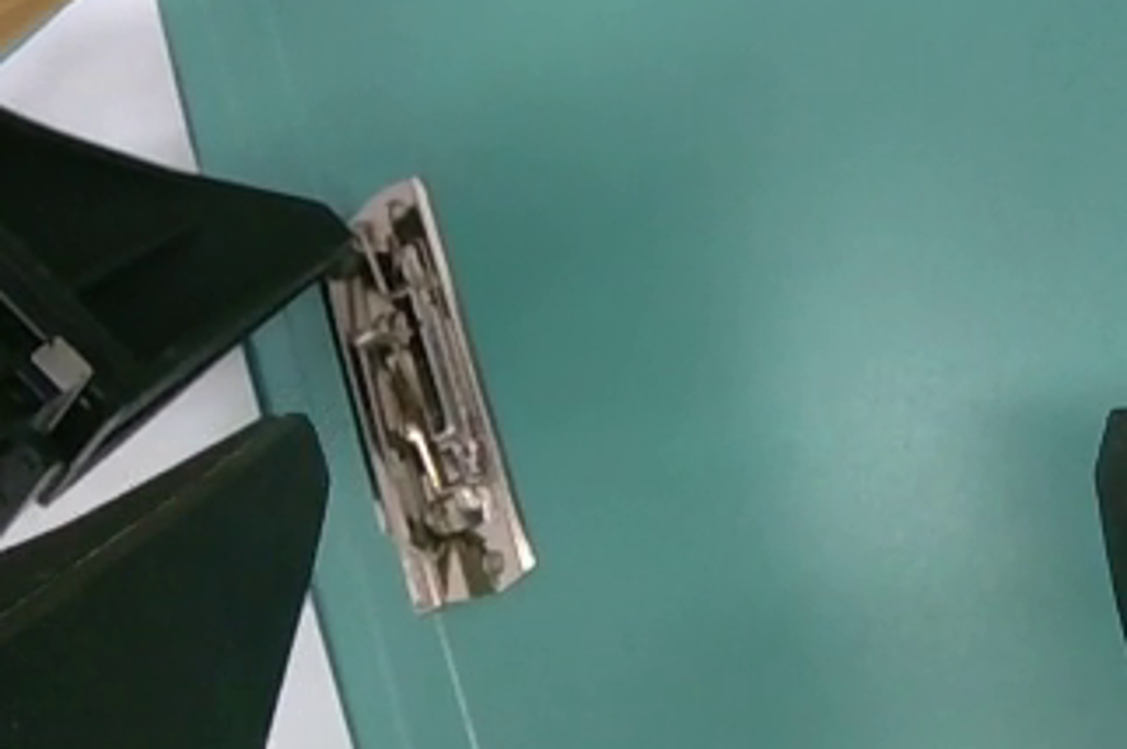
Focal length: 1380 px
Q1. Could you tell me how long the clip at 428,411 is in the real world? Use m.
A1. Roughly 0.098 m.

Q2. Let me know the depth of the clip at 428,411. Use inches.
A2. Roughly 12.7 in.

